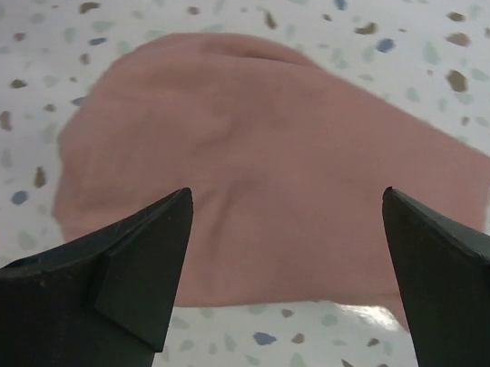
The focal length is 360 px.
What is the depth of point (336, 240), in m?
0.291
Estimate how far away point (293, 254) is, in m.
0.289
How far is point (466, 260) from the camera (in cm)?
8.0
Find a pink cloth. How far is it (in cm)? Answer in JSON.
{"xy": [288, 154], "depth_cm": 29.5}
